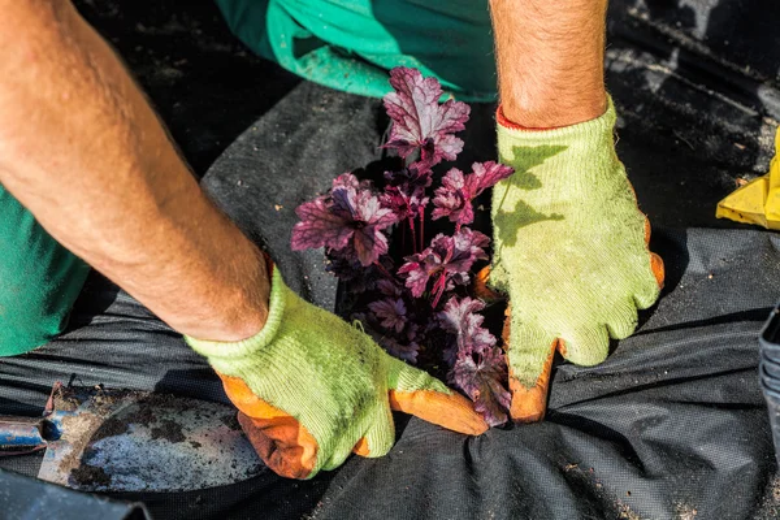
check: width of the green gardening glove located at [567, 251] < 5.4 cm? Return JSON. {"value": false}
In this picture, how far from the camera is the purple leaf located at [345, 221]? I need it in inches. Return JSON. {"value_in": 31.1}
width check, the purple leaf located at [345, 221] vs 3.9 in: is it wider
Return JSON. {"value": false}
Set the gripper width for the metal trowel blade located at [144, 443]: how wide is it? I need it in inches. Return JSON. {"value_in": 2.8}
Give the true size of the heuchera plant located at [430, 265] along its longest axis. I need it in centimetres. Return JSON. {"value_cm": 26.0}
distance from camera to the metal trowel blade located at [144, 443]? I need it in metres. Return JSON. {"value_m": 0.844}
